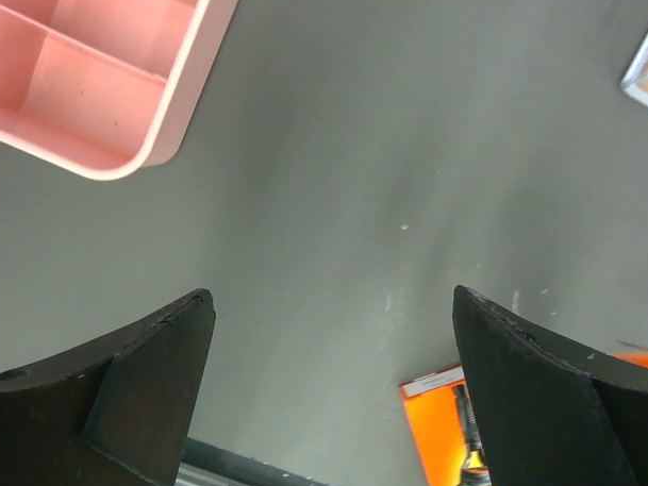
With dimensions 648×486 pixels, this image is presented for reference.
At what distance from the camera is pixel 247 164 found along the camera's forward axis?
30.9 cm

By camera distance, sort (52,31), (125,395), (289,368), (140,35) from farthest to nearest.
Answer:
1. (289,368)
2. (140,35)
3. (52,31)
4. (125,395)

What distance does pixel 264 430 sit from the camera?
34.0 cm

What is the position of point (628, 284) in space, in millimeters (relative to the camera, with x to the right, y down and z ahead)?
(254, 35, 340)

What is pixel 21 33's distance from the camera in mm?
261

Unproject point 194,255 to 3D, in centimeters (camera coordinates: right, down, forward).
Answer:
(-9.8, 1.0, 31.6)

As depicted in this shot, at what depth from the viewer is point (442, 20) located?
30.2 centimetres

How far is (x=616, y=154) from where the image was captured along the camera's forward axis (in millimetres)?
324

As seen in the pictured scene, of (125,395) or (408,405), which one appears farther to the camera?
(408,405)

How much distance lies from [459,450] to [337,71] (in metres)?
0.308

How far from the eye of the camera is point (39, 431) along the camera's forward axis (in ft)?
0.205

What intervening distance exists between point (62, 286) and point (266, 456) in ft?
0.692

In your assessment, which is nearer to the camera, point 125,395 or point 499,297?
point 125,395

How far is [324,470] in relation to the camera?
1.142 ft

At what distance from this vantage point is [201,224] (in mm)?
313

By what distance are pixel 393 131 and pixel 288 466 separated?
285 millimetres

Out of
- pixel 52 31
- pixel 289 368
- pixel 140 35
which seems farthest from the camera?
pixel 289 368

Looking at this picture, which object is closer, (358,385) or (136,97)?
(136,97)

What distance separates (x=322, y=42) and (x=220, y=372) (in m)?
0.263

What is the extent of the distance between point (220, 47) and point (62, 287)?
21.4 cm

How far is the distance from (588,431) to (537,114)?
30.5 centimetres

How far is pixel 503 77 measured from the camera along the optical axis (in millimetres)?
310

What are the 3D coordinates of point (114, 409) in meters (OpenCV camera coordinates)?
(-0.042, 0.034, 0.083)
